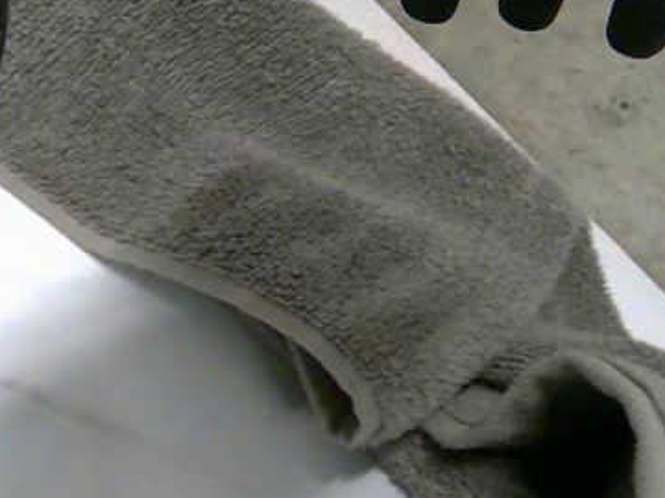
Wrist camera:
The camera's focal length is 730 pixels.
**If you stretched a string from the surface at (355, 395) straight to the grey towel at (290, 192), how long would it be?**
The distance is about 78 mm.

**Which would the camera see as farther away: the surface at (551, 30) or the surface at (183, 248)?**
The surface at (551, 30) is more distant.

**Report the depth value at the grey towel at (290, 192).**
About 249 mm from the camera.

**What's the depth to the surface at (379, 118)?**
About 284 mm.

**In terms of distance to the camera, which is greater: the surface at (512, 364) or the surface at (169, 329)?**
I'd go with the surface at (512, 364).

**how far away is the surface at (512, 364) from the surface at (379, 118)**
approx 105 mm

**Please estimate how far the surface at (169, 329) lies from the surface at (551, 30).**
It's about 479 mm.

